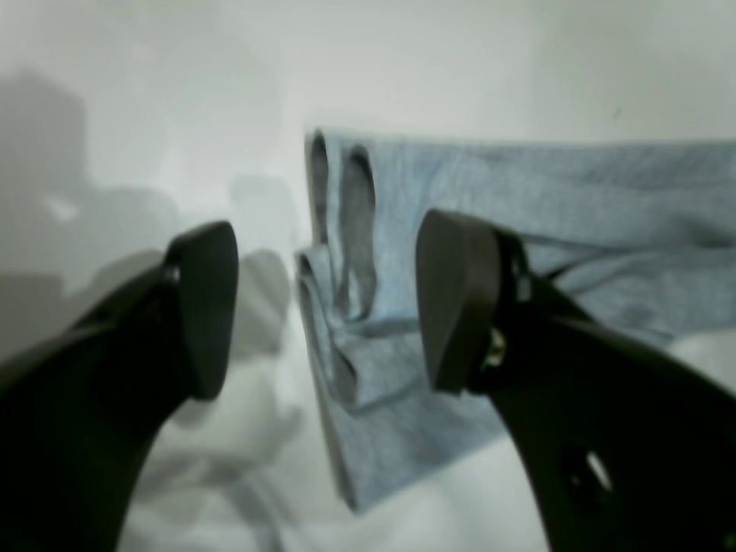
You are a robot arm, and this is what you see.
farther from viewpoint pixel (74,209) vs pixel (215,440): pixel (215,440)
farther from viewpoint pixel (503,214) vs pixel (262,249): pixel (503,214)
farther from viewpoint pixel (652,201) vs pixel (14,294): pixel (652,201)
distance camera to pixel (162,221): 166 mm
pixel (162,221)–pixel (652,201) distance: 330 mm
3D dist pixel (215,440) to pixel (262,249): 87 mm
